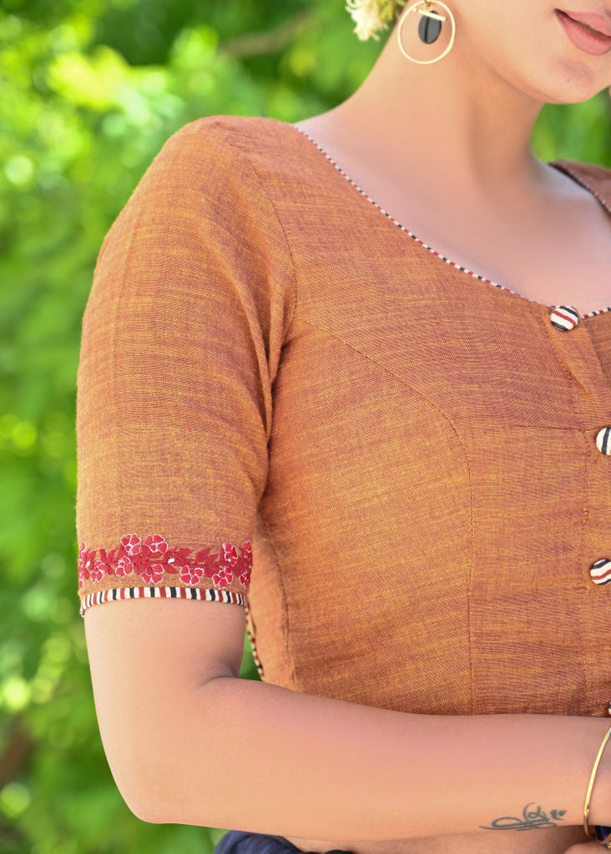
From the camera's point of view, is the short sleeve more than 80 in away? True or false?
false

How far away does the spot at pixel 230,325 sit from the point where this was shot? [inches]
34.6

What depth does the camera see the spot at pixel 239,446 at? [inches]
34.2

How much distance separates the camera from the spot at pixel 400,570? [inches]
35.3

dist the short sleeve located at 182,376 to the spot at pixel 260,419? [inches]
2.2

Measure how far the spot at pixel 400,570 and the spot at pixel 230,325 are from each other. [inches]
6.7

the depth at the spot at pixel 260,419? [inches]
34.8

